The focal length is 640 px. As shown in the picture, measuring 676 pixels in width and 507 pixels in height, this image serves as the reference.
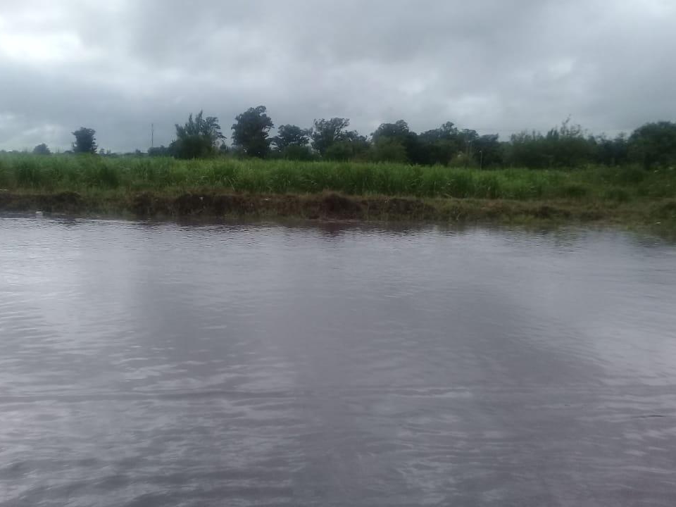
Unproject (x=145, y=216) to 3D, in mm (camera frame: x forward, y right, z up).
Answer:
(13032, -3972, 764)

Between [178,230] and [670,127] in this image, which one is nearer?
[178,230]

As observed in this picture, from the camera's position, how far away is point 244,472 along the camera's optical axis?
306 centimetres

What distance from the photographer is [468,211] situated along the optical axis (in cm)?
1455

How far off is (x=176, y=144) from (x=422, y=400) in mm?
24261

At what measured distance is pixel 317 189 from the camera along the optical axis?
15.8 m

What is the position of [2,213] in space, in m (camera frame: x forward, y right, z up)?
(12.67, -6.77, 0.80)

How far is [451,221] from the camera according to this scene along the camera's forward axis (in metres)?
14.0

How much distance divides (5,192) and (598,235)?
40.5 ft

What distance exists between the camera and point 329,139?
37591 millimetres

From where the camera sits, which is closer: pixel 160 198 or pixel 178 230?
pixel 178 230

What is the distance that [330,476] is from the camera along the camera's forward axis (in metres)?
3.06

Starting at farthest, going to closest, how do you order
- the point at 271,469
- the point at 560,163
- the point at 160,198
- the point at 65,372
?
the point at 560,163 → the point at 160,198 → the point at 65,372 → the point at 271,469

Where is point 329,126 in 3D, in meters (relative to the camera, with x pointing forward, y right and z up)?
(39.06, -0.54, 7.81)

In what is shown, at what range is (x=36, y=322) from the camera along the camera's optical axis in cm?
513

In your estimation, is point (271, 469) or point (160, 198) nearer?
point (271, 469)

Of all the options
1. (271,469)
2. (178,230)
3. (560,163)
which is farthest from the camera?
(560,163)

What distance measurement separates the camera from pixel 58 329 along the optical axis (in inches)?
196

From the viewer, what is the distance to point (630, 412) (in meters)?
3.90

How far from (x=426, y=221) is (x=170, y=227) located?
5563 mm

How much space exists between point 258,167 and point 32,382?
42.5 feet

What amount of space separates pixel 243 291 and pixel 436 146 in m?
31.6

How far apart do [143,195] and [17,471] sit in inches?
448
